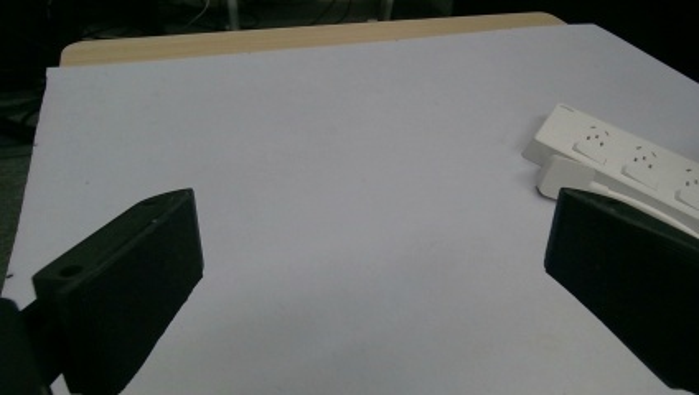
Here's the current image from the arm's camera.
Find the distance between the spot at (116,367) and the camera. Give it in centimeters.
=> 6.1
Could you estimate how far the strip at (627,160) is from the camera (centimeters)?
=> 33.2
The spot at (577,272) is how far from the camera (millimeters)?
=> 85
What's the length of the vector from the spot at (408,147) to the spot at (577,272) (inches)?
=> 10.3
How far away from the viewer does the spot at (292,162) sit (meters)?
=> 0.307
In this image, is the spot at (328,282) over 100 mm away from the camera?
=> yes
